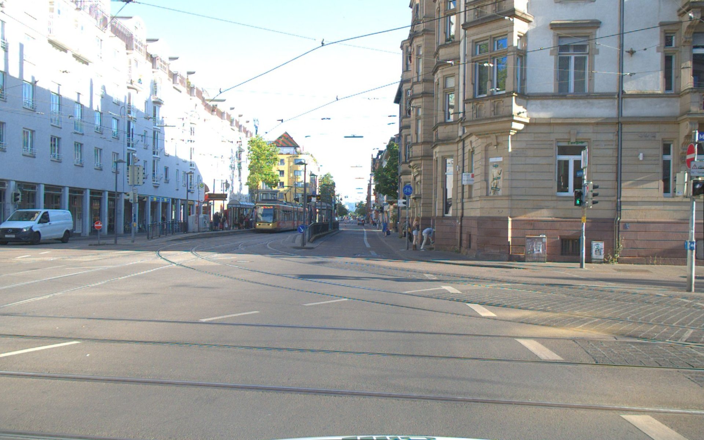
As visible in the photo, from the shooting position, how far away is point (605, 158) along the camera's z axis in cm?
2359

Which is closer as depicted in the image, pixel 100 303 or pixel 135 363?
pixel 135 363

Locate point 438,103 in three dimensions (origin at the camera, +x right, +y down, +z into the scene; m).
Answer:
(4.46, -5.96, 32.83)

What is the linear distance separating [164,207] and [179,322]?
6707 centimetres

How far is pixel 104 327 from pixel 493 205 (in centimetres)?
1892

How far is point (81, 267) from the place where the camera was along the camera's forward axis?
1662cm

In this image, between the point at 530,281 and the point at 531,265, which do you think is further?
the point at 531,265

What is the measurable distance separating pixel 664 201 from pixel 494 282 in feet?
39.6

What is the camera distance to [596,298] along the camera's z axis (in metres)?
12.3

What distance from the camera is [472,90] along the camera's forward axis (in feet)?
81.4

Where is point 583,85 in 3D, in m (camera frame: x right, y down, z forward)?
(9.25, -5.12, 24.26)

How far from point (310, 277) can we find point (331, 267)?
10.6 ft

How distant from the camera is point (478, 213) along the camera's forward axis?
25982mm

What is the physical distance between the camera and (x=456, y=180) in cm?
3041

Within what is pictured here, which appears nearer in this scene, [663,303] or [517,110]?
[663,303]

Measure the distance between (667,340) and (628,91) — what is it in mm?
17711

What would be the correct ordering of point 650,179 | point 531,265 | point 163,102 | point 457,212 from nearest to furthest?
point 531,265
point 650,179
point 457,212
point 163,102

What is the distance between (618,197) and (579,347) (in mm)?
17885

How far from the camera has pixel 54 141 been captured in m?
39.9

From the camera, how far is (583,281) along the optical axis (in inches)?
632

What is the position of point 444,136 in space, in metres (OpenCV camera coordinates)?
(4.55, -3.99, 30.99)

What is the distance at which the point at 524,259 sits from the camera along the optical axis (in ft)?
78.3

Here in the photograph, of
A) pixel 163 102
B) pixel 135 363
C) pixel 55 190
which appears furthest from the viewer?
pixel 163 102
